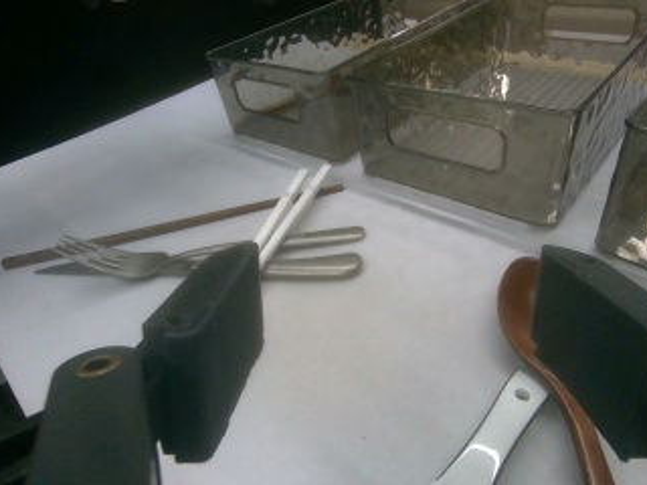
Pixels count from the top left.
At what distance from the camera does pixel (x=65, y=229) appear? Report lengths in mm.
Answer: That's 360 mm.
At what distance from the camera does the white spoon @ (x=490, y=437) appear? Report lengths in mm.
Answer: That's 159 mm.
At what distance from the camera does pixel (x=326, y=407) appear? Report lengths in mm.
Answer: That's 198 mm.
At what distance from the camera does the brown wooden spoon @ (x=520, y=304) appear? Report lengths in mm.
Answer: That's 203 mm.
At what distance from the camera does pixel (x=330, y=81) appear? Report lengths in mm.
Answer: That's 316 mm.
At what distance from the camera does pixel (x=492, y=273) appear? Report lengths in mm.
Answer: That's 239 mm.
